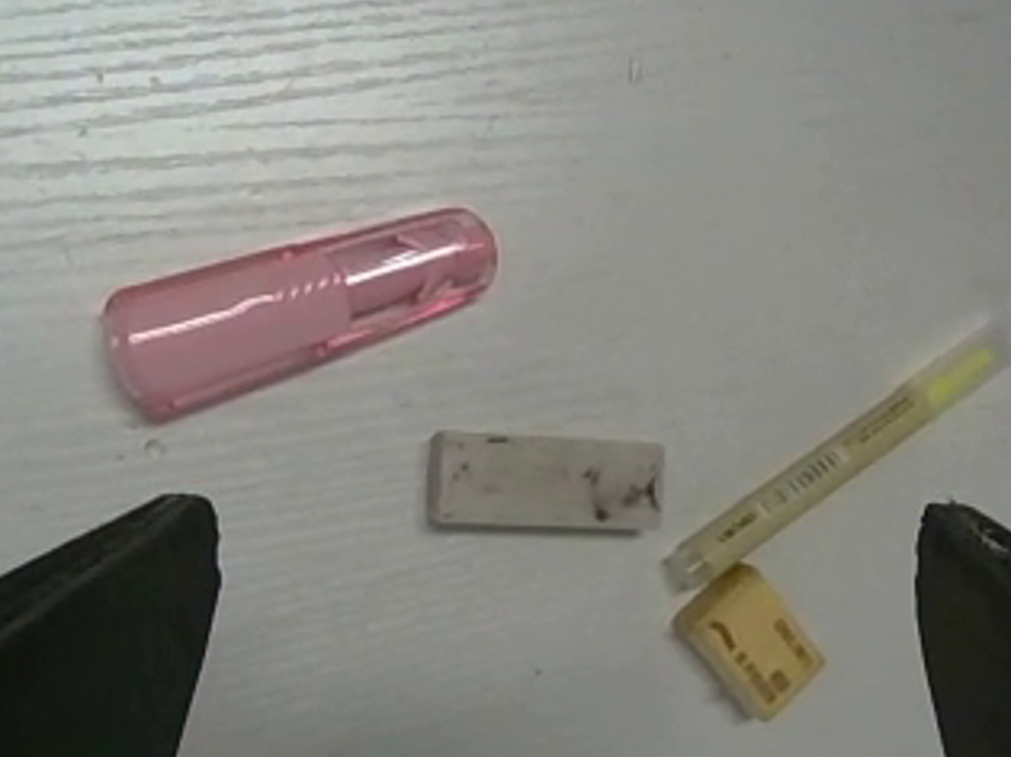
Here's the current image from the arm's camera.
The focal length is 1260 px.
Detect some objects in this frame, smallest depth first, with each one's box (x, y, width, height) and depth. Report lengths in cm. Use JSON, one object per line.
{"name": "white eraser", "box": [430, 430, 234, 102], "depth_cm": 28.2}
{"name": "small yellow eraser", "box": [674, 565, 151, 157], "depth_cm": 30.5}

